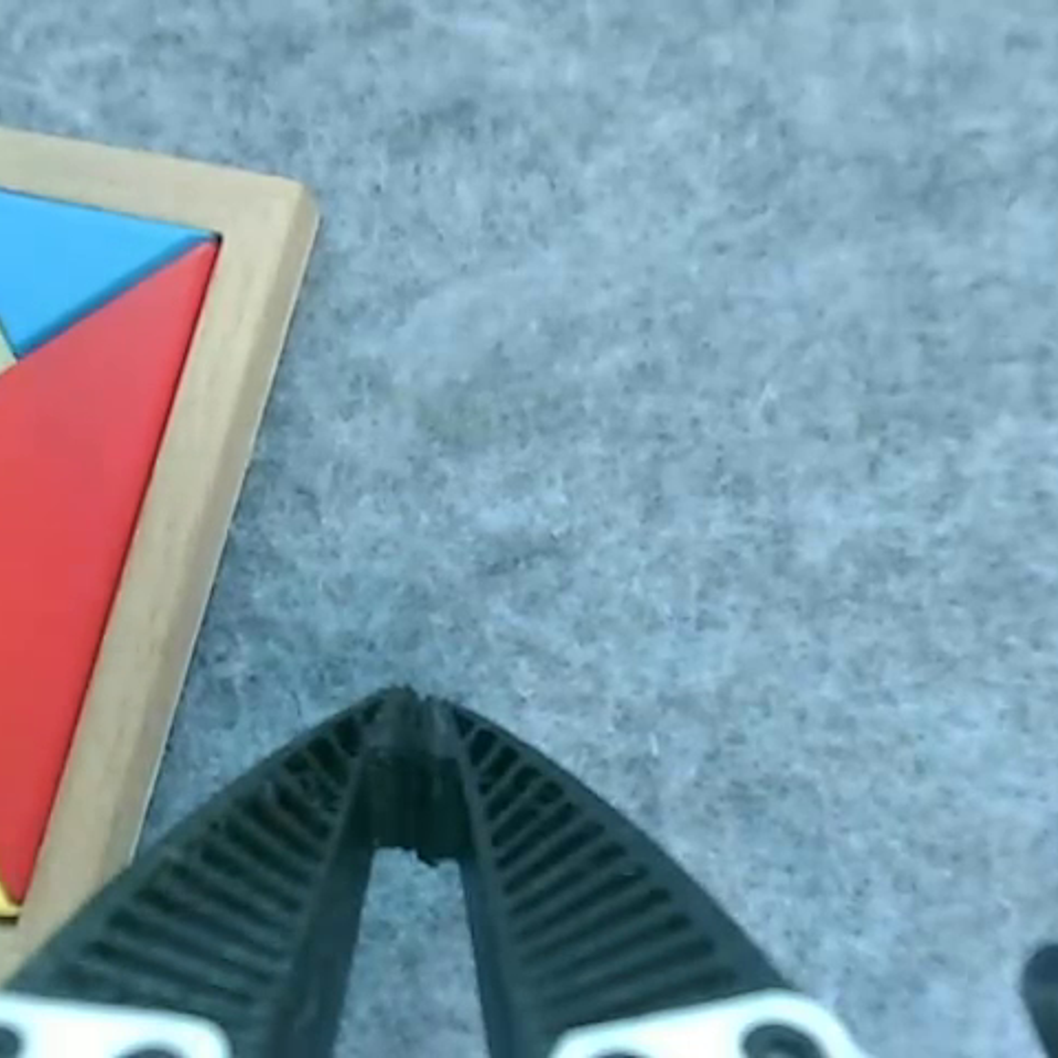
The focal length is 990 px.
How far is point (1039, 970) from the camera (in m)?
0.12
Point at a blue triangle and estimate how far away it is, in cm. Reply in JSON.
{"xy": [47, 258], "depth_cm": 14.5}
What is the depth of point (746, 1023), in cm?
7.6
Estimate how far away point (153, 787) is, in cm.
14.0
